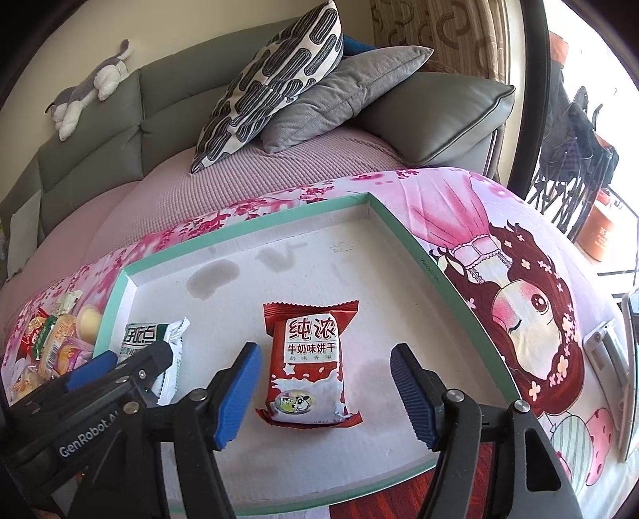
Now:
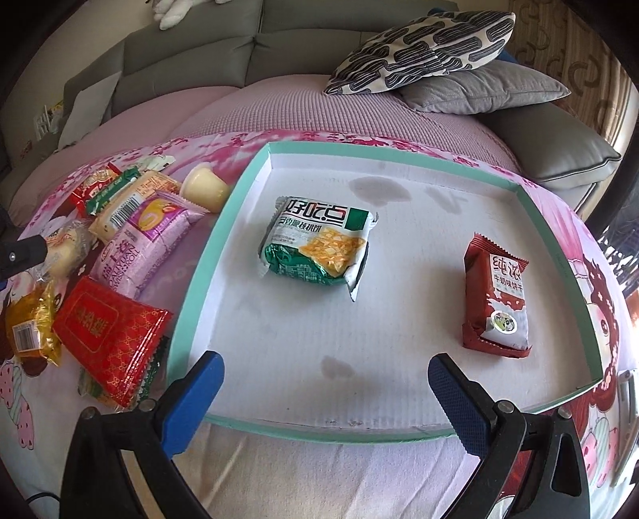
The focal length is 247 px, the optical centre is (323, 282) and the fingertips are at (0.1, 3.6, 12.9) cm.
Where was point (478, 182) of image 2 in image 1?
[316, 217]
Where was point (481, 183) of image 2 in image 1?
[320, 216]
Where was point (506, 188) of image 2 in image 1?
[354, 205]
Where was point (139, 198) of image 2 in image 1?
[58, 344]
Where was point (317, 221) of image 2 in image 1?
[139, 345]
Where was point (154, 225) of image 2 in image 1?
[66, 369]
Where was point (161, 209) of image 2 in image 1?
[66, 356]
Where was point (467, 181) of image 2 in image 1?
[303, 221]
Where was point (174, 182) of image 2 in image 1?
[76, 323]
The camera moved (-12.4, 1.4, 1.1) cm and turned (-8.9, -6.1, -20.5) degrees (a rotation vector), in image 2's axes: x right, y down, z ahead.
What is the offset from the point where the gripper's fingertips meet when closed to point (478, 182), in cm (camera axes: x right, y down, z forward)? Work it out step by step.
Same point in image 1: (316, 217)
Lens distortion: too large to triangulate
Estimated depth ≈ 21.5 cm
Right of the camera ≈ 16.9 cm
Down from the camera ≈ -10.9 cm
Offset = (right, down, depth) − fingertips = (16.9, -10.9, 21.5) − (0.1, 3.6, 12.9) = (16.8, -14.5, 8.6) cm
Between the fingers? no
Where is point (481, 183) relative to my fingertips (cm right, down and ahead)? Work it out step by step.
Same point in image 1: (320, 216)
Lens distortion: too large to triangulate
Estimated depth ≈ 21.5 cm
Right of the camera ≈ 17.4 cm
Down from the camera ≈ -10.8 cm
Offset = (right, down, depth) − fingertips = (17.4, -10.8, 21.5) − (0.1, 3.6, 12.9) = (17.3, -14.4, 8.6) cm
Between the fingers? no
